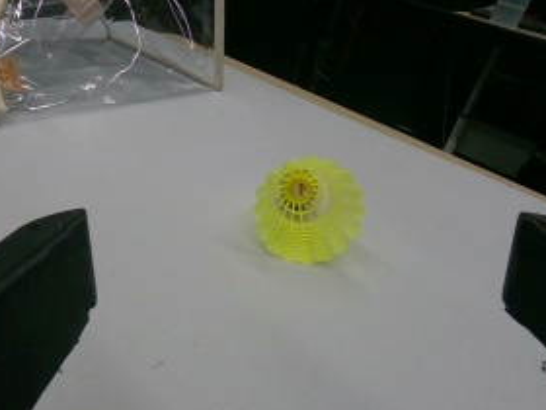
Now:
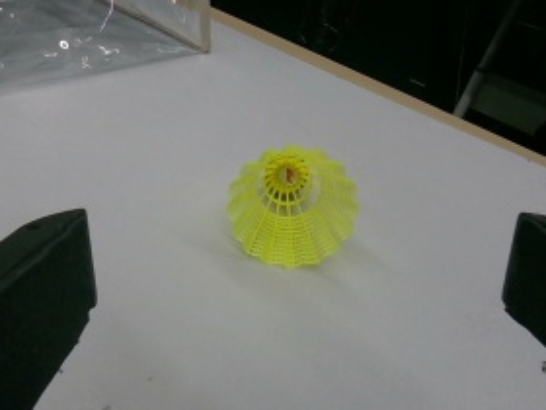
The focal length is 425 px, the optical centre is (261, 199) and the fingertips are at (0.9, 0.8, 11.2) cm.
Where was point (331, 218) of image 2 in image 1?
[340, 221]
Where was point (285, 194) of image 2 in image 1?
[298, 205]
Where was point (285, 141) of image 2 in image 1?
[301, 155]
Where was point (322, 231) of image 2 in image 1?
[332, 233]
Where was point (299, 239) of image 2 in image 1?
[312, 241]
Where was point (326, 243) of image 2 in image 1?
[336, 243]
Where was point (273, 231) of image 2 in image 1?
[289, 234]
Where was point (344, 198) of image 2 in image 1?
[351, 204]
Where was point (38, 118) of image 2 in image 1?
[78, 138]
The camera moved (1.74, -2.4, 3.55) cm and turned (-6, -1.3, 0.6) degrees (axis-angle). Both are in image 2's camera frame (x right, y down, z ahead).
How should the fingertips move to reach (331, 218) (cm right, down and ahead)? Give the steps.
Same point in image 1: (340, 221)
Lens distortion: small
Corrected for the turn = (340, 221) rotated by (6, 1.3, -0.6) degrees = (350, 176)
Disparity in y = 176 - 218 = -42 px
Pixels from centre = 176 - 199 = -23 px
Depth = (focal length × move down - pixels from centre × move ahead) / disparity = (425 × (-2.4) - (-23) × 3.55) / (-42) = (-1020 - (-81.65)) / (-42) = -938.35 / (-42) = 22.3 cm
Right of the camera = (x - centre x) × depth / focal length = (331 - 261) × 22.3 / 425 = 3.7 cm
Down from the camera = (y - centre y) × depth / focal length = (218 - 199) × 22.3 / 425 = 1.0 cm
Offset = (right, down, depth) - fingertips = (3.7, 1.0, 22.3) - (0.9, 0.8, 11.2) = (2.8, 0.2, 11.1) cm
If I closed now, would that point be between the fingertips? no
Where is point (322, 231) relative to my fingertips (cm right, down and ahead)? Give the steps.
Same point in image 1: (332, 233)
Lens distortion: small
Corrected for the turn = (332, 233) rotated by (6, 1.3, -0.6) degrees = (342, 188)
Disparity in y = 188 - 231 = -43 px
Pixels from centre = 188 - 199 = -11 px
Depth = (focal length × move down - pixels from centre × move ahead) / disparity = (425 × (-2.4) - (-11) × 3.55) / (-43) = (-1020 - (-39.05)) / (-43) = -980.95 / (-43) = 22.8 cm
Right of the camera = (x - centre x) × depth / focal length = (322 - 261) × 22.8 / 425 = 3.3 cm
Down from the camera = (y - centre y) × depth / focal length = (231 - 199) × 22.8 / 425 = 1.7 cm
Offset = (right, down, depth) - fingertips = (3.3, 1.7, 22.8) - (0.9, 0.8, 11.2) = (2.4, 0.9, 11.6) cm
If I closed now, would that point be between the fingertips? no
